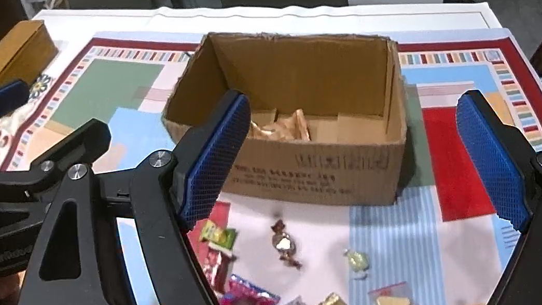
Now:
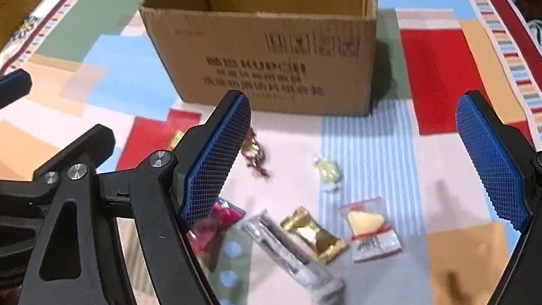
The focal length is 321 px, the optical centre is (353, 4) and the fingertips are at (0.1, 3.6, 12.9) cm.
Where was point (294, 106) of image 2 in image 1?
[322, 200]
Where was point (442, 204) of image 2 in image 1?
[463, 284]
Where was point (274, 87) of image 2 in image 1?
[302, 188]
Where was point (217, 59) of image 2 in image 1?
[246, 167]
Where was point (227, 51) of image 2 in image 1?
[256, 163]
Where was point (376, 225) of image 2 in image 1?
out of view
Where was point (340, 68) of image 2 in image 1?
[369, 177]
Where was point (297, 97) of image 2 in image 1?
[325, 195]
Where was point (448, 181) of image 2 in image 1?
[469, 263]
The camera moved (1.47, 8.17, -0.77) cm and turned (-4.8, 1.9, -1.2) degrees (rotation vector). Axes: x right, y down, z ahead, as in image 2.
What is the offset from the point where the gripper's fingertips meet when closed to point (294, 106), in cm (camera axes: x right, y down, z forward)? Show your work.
Same point in image 1: (322, 200)
Lens distortion: too large to triangulate
Depth ≈ 33.7 cm
Right of the camera ≈ -6.5 cm
Down from the camera ≈ 11.2 cm
Offset = (right, down, depth) - fingertips = (-6.5, 11.2, 33.7) - (0.1, 3.6, 12.9) = (-6.6, 7.6, 20.8) cm
Between the fingers? no
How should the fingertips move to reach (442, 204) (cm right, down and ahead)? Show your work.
Same point in image 1: (463, 284)
Lens distortion: too large to triangulate
Depth ≈ 26.0 cm
Right of the camera ≈ 8.7 cm
Down from the camera ≈ 19.5 cm
Offset = (right, down, depth) - fingertips = (8.7, 19.5, 26.0) - (0.1, 3.6, 12.9) = (8.6, 15.9, 13.1) cm
Between the fingers? no
